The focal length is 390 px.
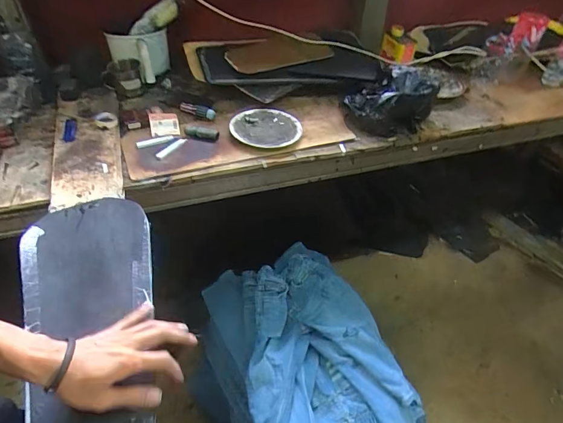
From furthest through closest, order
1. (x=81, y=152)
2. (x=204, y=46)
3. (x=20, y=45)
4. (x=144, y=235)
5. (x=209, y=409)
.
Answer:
(x=209, y=409) → (x=204, y=46) → (x=20, y=45) → (x=81, y=152) → (x=144, y=235)

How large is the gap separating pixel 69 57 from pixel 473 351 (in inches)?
62.66

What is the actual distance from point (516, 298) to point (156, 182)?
4.855 feet

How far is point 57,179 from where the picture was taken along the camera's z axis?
74.3 centimetres

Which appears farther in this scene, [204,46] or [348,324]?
[204,46]

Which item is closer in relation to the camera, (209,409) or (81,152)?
(81,152)

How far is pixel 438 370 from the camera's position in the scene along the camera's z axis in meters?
1.36

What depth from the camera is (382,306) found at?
1.52 metres

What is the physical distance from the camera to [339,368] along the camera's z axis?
3.020 ft

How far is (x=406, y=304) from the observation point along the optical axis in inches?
60.39

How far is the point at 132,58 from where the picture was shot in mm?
989

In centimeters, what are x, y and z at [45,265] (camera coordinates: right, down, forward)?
(-36.3, 8.3, 59.3)

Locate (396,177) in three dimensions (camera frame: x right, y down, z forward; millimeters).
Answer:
(487, -142, 1632)

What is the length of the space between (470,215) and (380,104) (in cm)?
111.7

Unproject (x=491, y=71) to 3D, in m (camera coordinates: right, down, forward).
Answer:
(0.658, -0.440, 1.210)

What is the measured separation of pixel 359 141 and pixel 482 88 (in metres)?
0.57

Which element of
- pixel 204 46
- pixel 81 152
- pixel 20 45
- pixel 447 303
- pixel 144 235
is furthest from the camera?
pixel 447 303

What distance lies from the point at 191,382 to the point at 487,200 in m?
1.53

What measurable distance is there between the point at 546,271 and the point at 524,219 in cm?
29.6

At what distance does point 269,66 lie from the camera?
100.7 cm

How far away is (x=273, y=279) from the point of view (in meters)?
0.99

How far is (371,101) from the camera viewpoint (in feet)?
3.15

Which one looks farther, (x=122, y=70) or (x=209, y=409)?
(x=209, y=409)
